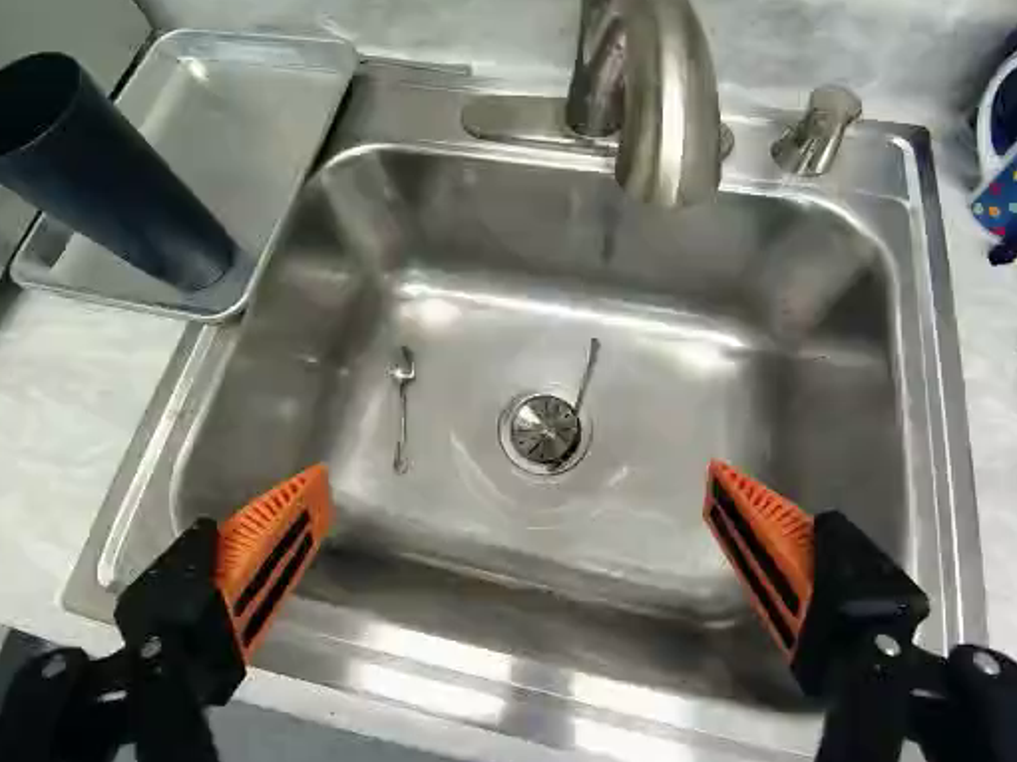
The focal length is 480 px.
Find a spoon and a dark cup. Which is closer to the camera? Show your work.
Spoon: at (403, 373), depth ≈ 59.3 cm
Dark cup: at (108, 176), depth ≈ 29.8 cm
Comparison: 29.8 < 59.3
Closer to the camera: dark cup
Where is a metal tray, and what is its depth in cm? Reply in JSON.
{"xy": [291, 78], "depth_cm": 50.4}
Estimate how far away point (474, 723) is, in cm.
29.9
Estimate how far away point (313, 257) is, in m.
0.473
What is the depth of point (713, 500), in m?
0.175
